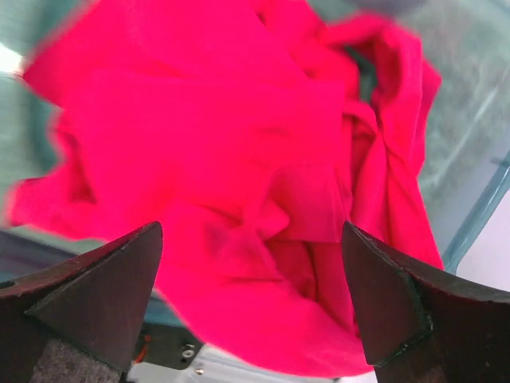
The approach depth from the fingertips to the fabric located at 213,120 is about 0.076 metres.
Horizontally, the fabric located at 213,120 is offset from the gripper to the left.
